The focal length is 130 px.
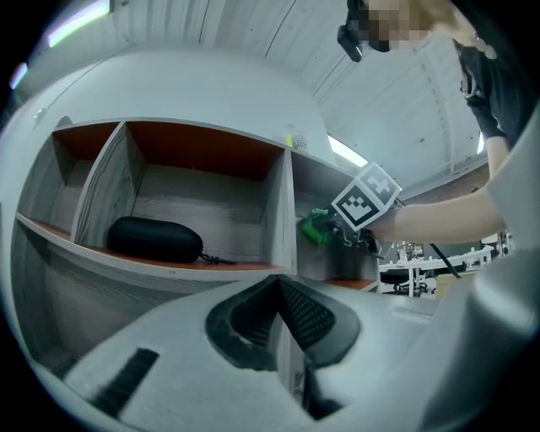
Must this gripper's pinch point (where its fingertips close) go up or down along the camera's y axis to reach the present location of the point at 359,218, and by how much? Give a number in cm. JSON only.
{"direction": "up", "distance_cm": 4.6}

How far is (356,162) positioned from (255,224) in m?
2.41

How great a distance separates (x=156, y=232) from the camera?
14.1cm

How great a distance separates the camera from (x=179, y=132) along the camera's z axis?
167 millimetres

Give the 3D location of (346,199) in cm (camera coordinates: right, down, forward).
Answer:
(11.6, -2.3, 18.1)

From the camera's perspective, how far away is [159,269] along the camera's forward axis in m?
0.10

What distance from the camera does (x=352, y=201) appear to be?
0.572 ft

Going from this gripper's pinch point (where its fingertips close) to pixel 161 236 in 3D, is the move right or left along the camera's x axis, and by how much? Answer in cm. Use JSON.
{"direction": "left", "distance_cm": 16.2}

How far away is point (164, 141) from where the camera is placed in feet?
0.58

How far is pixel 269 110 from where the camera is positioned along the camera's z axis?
44.6 centimetres

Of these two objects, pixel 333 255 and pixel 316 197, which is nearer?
pixel 333 255

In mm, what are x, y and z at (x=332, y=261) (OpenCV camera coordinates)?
(184, 147, 356)

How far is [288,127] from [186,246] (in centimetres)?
44.7

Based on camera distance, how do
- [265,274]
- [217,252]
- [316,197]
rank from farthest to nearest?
[316,197], [217,252], [265,274]

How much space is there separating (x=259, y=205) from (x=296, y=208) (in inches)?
4.42

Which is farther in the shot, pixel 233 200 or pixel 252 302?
pixel 233 200

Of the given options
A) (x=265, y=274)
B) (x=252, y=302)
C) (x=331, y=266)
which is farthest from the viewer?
(x=331, y=266)

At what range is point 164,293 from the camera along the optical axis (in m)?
0.17

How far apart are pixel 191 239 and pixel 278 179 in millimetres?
179

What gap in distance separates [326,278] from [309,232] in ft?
0.50

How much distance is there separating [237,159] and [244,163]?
0.02 metres

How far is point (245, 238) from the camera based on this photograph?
0.28 meters

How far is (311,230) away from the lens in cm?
32.8

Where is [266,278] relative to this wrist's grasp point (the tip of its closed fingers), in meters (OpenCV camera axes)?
(-0.013, 0.002, -0.008)

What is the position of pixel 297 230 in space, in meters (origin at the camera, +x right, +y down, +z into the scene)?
(0.069, 0.046, 0.341)

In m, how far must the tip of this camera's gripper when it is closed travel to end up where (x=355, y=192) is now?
0.15

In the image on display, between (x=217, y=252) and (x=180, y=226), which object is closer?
(x=180, y=226)
